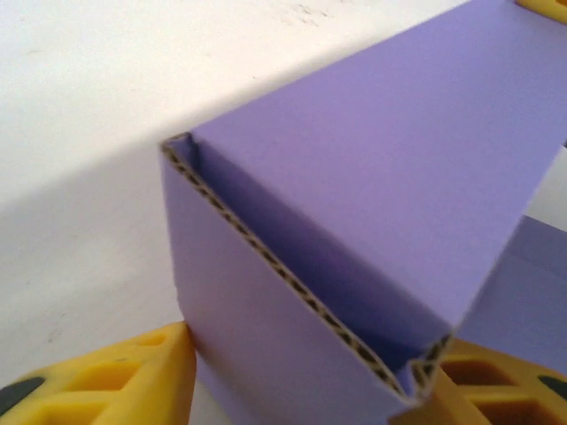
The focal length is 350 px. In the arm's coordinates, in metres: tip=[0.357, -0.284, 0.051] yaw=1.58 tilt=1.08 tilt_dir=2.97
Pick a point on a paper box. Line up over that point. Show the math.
Paper box: at (345, 210)
Going straight down, the gripper lands at: (287, 341)
Gap right in the picture: about -0.008 m, after correcting for the viewing angle (in raw pixels, the point is right of the landing spot)
Gap up in the picture: about 0.008 m
Picture right, in the arm's axes = (cos(yaw), sin(yaw)) = (cos(1.58), sin(1.58)) = (-0.009, 1.000)
Picture up, in the arm's axes = (-sin(yaw), cos(yaw)) = (-1.000, -0.009)
Move = gap right * picture right + gap up * picture up = -0.008 * (-0.009, 1.000) + 0.008 * (-1.000, -0.009) = (-0.008, -0.008) m
New position = tip + move = (0.357, -0.284) + (-0.008, -0.008) = (0.349, -0.292) m
Distance to move = sqrt((-0.008)^2 + (-0.008)^2) = 0.011 m
Lined up already (within 0.02 m)? 0.011 < 0.02, so yes
